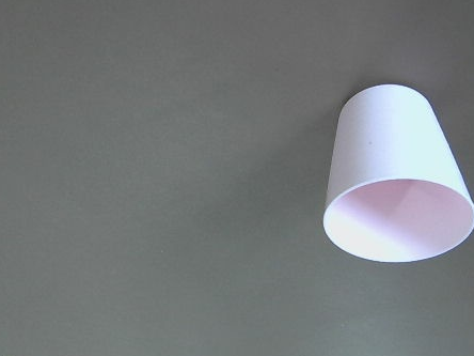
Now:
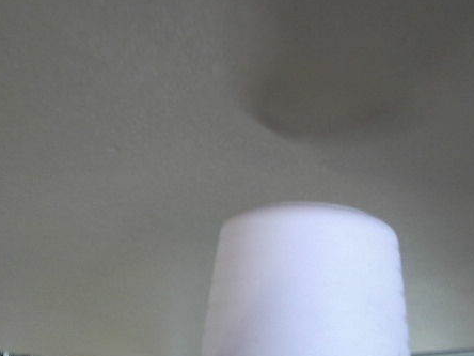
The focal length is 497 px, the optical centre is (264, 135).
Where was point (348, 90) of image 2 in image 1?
[418, 39]
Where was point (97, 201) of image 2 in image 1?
[236, 139]
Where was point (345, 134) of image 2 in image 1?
[410, 77]
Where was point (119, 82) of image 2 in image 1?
[306, 22]
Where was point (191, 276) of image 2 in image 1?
[254, 262]
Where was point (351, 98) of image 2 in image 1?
[419, 46]
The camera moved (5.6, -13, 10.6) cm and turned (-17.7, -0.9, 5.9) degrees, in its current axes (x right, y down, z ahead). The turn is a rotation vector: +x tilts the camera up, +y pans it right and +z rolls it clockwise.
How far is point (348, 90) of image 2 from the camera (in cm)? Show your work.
Match in image 1: (418, 39)
Lens distortion: small
Without the rotation = (418, 39) rotated by (17.7, 0.9, -5.9) degrees = (426, -156)
Shift in y = -156 - 90 = -246 px
Pixels from centre = -156 - 135 = -291 px
Depth = (focal length · move down - pixels from centre · move ahead) / shift = (497 · (-13) - (-291) · 10.6) / (-246) = (-6461 - (-3084.6)) / (-246) = -3376.4 / (-246) = 13.7 cm
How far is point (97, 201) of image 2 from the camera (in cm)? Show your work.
Match in image 1: (236, 139)
Lens distortion: small
Without the rotation = (236, 139) rotated by (17.7, 0.9, -5.9) degrees = (235, -16)
Shift in y = -16 - 201 = -217 px
Pixels from centre = -16 - 135 = -151 px
Depth = (focal length · move down - pixels from centre · move ahead) / shift = (497 · (-13) - (-151) · 10.6) / (-217) = (-6461 - (-1600.6)) / (-217) = -4860.4 / (-217) = 22.4 cm
